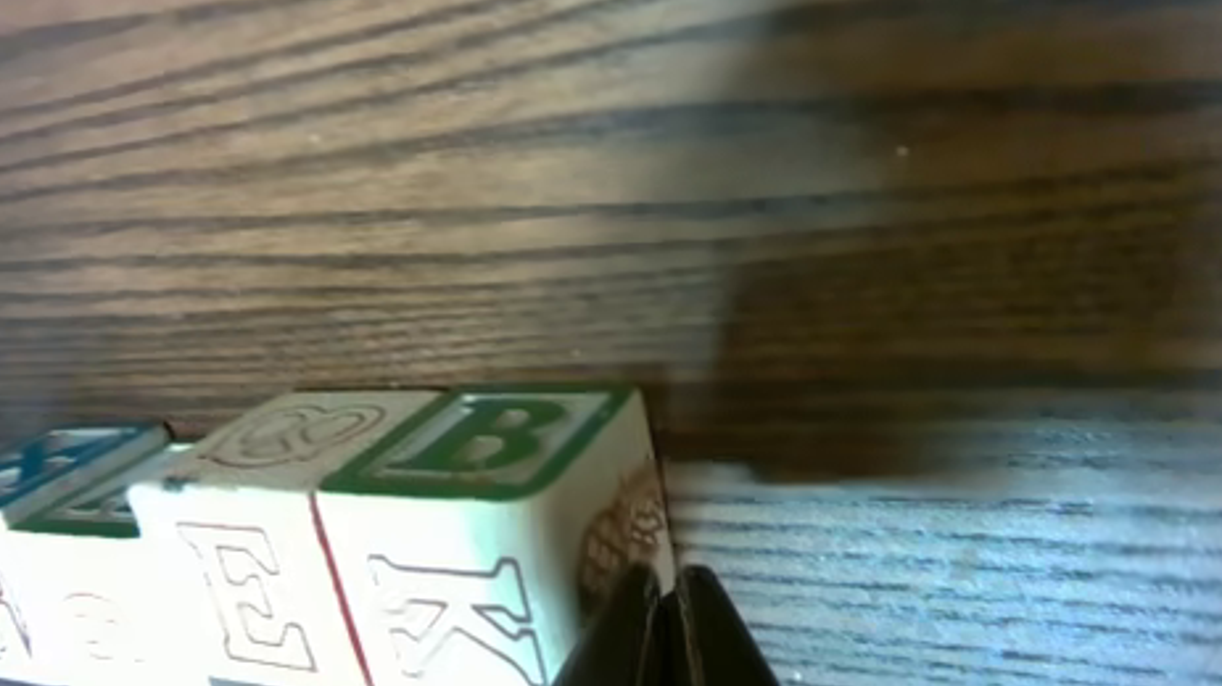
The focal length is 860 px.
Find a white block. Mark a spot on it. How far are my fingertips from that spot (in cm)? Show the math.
Where the fingertips would meet: pixel (661, 611), depth ≈ 9.5 cm
White block: pixel (492, 515), depth ≈ 8.6 cm
Forward = object depth − fingertip depth = 8.6 − 9.5 = -0.9 cm
Right of the fingertips ≈ -1.7 cm
Down from the fingertips ≈ -1.3 cm
Straight-line distance = √(forward² + right² + down²) = √((-0.9)² + (-1.7)² + (-1.3)²) = 2.3 cm
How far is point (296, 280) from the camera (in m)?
0.126
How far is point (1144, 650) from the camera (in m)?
0.099
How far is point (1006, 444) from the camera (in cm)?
9.7
